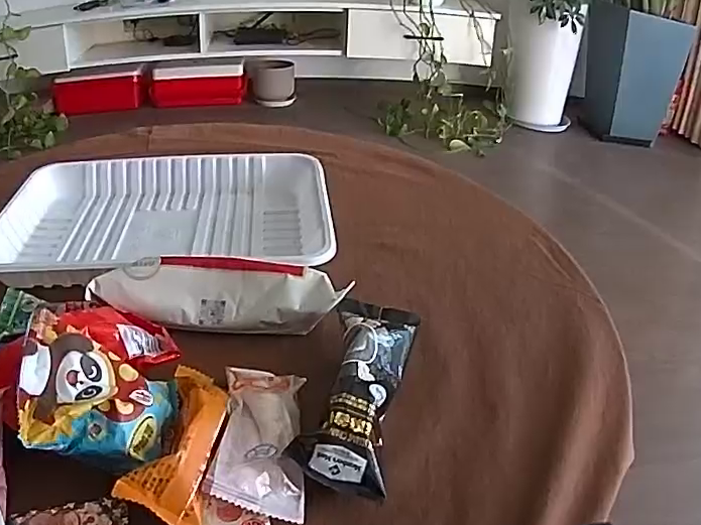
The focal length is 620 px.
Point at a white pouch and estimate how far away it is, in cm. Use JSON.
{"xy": [222, 299], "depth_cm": 37.2}
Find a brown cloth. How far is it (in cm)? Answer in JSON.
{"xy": [506, 359], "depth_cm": 39.0}
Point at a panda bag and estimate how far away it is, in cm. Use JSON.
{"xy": [90, 393], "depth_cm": 21.6}
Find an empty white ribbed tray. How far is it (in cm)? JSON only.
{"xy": [1, 246], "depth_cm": 43.0}
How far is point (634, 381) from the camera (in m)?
1.12
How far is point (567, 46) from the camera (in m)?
1.89
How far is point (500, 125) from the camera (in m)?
2.03
